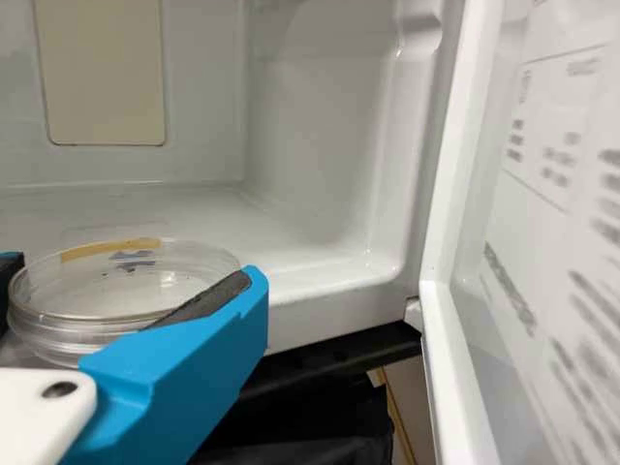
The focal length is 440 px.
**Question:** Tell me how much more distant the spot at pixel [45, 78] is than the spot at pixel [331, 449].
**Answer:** 12.8 centimetres

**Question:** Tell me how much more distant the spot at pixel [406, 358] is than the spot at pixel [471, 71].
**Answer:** 5.2 centimetres

